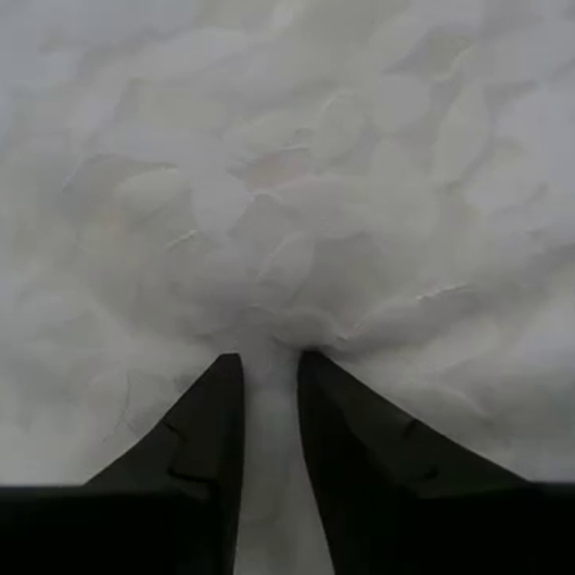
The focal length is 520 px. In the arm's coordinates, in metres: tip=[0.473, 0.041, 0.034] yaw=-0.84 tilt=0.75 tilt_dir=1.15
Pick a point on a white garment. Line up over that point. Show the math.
White garment: pixel (114, 189)
Where the gripper would land: (271, 378)
Error right in the picture ≈ -0.028 m
Error up in the picture ≈ 0.040 m
Picture right, in the arm's axes = (cos(yaw), sin(yaw)) = (cos(-0.84), sin(-0.84)) = (0.667, -0.745)
Picture up, in the arm's axes = (-sin(yaw), cos(yaw)) = (0.745, 0.667)
Move = error right × picture right + error up × picture up = -0.028 × (0.667, -0.745) + 0.040 × (0.745, 0.667) = (0.011, 0.048) m
Target = tip + move = (0.473, 0.041) + (0.011, 0.048) = (0.484, 0.089) m
Distance to move = √(0.011² + 0.048²) = 0.049 m
Lined up to begin with (within 0.02 m)? 0.049 ≥ 0.02, so no
